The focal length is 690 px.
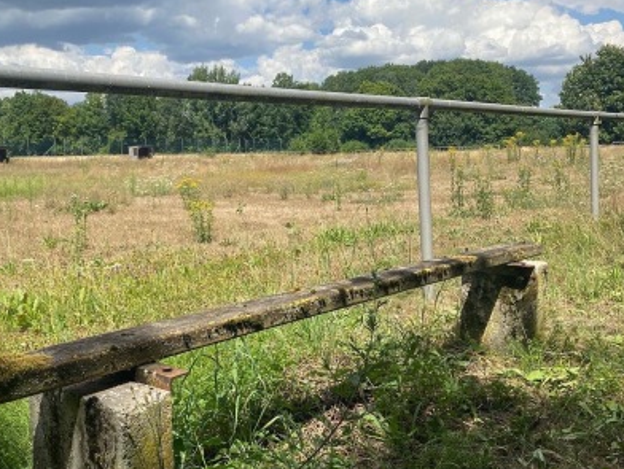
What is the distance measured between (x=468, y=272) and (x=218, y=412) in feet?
4.53

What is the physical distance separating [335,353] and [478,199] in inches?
222

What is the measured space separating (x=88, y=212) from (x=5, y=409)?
7.05 metres

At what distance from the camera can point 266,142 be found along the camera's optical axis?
6058mm

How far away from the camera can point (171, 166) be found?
31.5 ft

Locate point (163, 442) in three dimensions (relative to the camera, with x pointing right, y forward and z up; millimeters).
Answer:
(-342, 1558, -480)

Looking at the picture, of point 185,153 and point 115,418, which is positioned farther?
point 185,153

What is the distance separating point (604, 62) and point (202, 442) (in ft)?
283

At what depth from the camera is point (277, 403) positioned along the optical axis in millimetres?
2614

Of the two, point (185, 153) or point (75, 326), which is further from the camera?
point (185, 153)

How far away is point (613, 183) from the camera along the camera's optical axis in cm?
963

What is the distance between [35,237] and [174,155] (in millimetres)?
1669

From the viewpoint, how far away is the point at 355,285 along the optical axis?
2.49 meters

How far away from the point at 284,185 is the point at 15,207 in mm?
7354

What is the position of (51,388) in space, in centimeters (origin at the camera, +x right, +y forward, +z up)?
(-56, 143, -33)

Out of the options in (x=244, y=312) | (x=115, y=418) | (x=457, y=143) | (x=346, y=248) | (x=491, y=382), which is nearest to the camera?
(x=115, y=418)

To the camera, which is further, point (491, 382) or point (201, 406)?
point (491, 382)

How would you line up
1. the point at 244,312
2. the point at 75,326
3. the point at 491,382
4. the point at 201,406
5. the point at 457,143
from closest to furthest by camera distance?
the point at 244,312 < the point at 201,406 < the point at 491,382 < the point at 75,326 < the point at 457,143

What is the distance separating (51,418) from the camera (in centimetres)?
157

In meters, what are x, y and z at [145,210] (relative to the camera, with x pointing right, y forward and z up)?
(-2.77, 11.30, 0.40)

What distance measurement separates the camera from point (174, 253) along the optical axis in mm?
6498

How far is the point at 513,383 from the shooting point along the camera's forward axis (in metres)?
3.06

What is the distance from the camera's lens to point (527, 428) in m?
2.57
